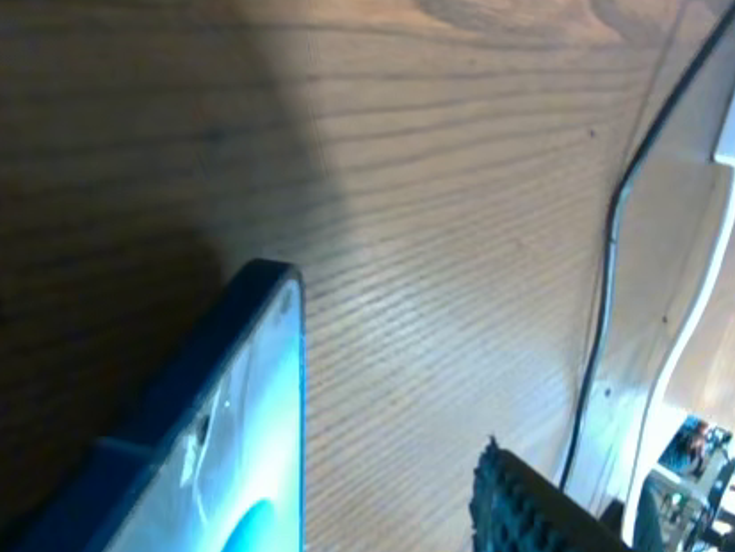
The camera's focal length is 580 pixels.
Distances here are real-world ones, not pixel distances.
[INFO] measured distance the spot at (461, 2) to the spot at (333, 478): 113 mm
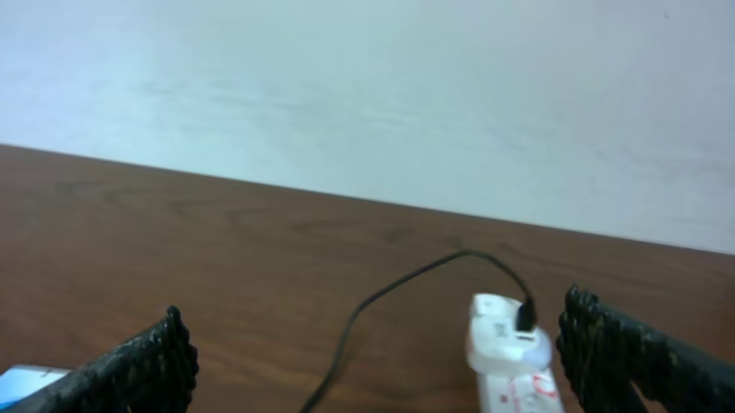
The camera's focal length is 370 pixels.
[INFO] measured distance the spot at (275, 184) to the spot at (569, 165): 469 mm
